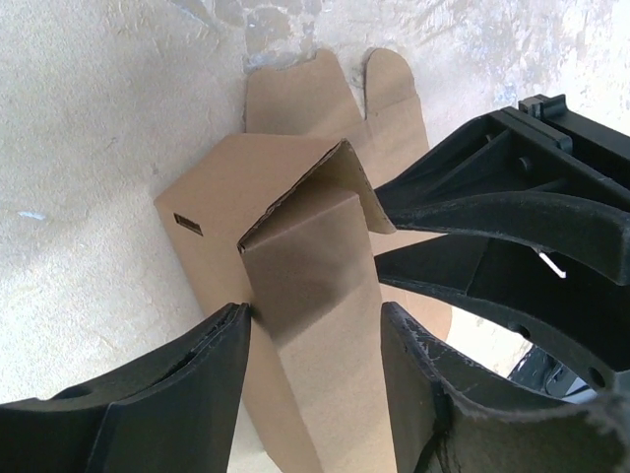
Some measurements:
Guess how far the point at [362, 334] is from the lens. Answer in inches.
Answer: 7 inches
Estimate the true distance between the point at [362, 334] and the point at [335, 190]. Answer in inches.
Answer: 2 inches
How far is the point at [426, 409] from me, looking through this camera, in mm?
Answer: 76 millimeters
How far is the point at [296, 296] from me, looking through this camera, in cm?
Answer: 15 centimeters
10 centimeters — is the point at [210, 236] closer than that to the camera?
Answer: no
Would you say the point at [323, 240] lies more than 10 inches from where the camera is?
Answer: no
